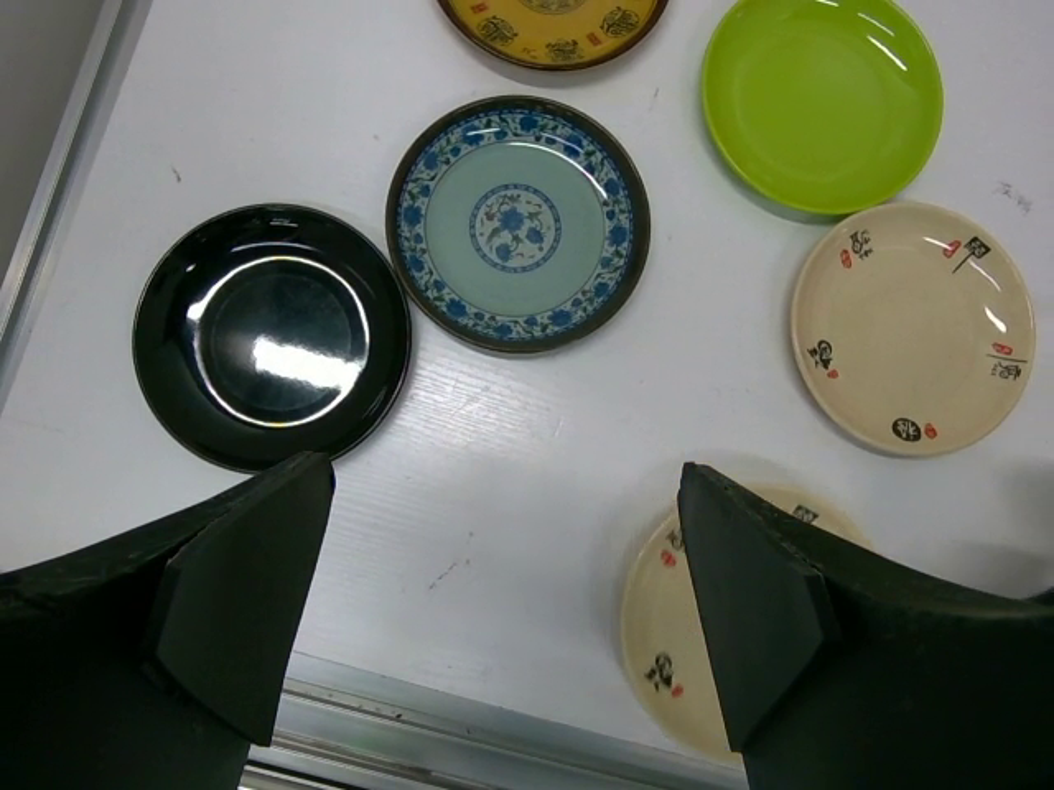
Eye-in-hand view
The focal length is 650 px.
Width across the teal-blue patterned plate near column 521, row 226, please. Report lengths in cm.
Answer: Around 15.0 centimetres.
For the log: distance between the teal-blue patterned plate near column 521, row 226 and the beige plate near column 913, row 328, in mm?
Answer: Around 248 millimetres.
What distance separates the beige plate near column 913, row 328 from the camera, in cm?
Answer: Around 39.4 centimetres.
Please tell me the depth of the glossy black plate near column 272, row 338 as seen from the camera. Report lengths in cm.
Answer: Around 36.2 centimetres.
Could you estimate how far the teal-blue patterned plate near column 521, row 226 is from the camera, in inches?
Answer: Around 15.0 inches.
